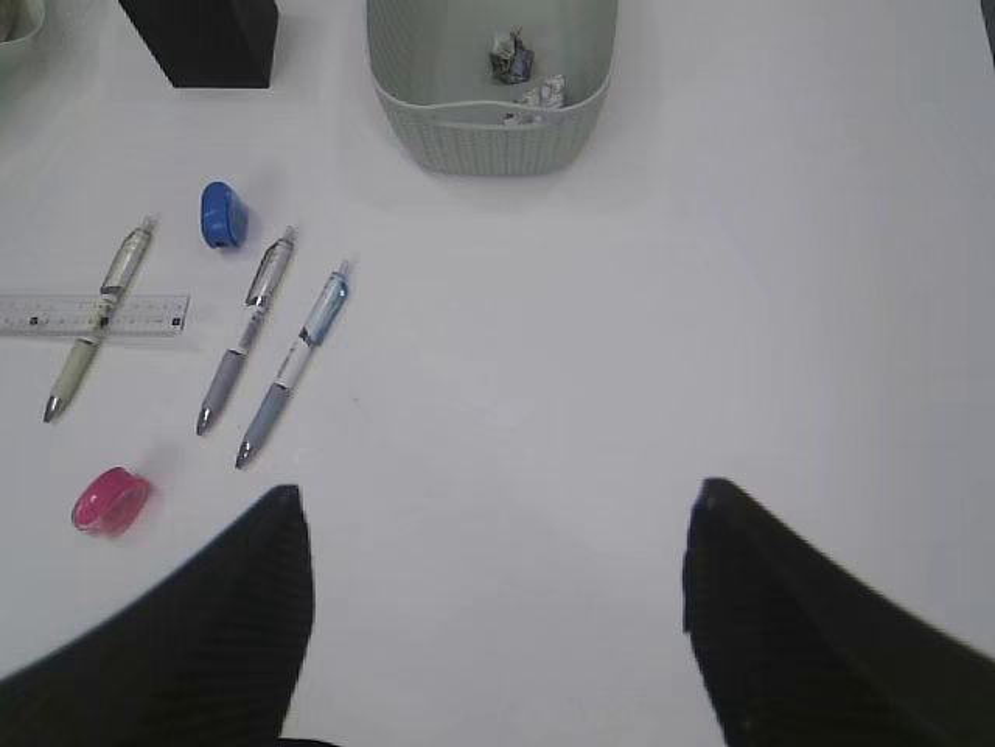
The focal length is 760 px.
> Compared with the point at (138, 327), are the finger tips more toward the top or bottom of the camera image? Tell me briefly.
The finger tips are closer to the bottom edge than the point at (138, 327).
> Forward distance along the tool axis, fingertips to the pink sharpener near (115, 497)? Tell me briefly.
Estimated 27.3 centimeters.
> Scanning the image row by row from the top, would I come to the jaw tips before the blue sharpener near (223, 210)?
No.
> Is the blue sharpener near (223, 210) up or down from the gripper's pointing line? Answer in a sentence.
It's down in the gripper's frame.
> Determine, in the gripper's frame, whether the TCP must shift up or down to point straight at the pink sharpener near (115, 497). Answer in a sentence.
Shift down.
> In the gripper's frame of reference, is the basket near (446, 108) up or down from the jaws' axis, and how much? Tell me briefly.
Just 1.3 centimeters up.
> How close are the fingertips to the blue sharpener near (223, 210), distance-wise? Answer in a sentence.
It measures 43.2 centimeters.
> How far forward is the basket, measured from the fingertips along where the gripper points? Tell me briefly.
Roughly 36.4 centimeters.
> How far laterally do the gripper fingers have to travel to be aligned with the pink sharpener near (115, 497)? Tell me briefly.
Estimate: 21.3 centimeters left.
